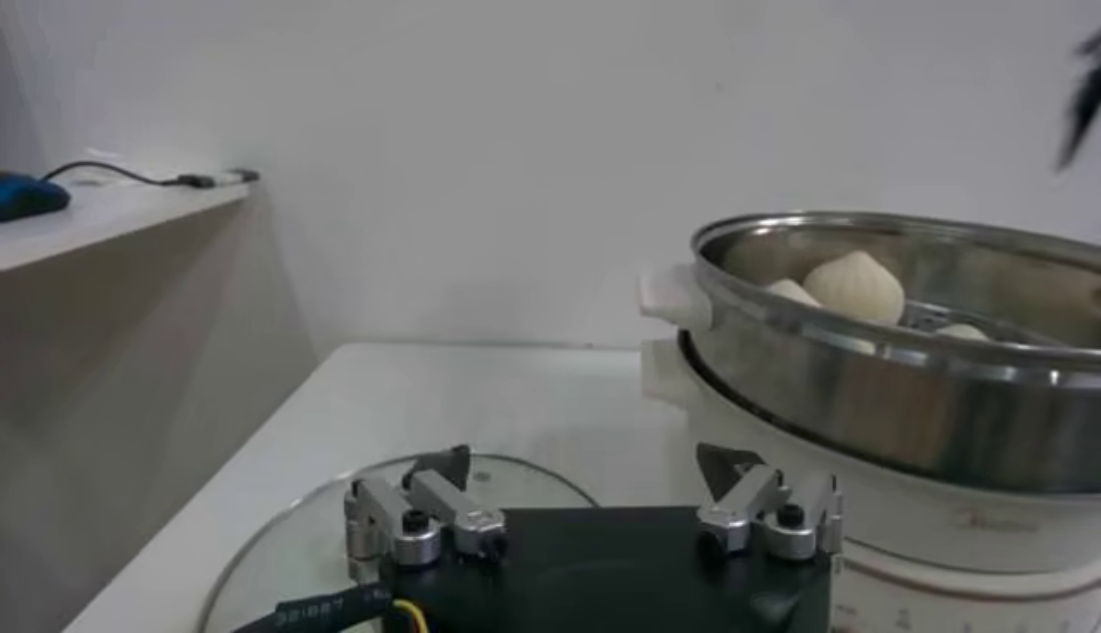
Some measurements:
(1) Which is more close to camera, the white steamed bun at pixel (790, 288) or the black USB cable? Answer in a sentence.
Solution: Between the white steamed bun at pixel (790, 288) and the black USB cable, the one that comes first in depth is the white steamed bun.
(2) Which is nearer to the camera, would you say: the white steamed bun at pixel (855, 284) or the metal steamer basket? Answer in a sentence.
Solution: From the camera's viewpoint, the closer of the white steamed bun at pixel (855, 284) and the metal steamer basket is the metal steamer basket.
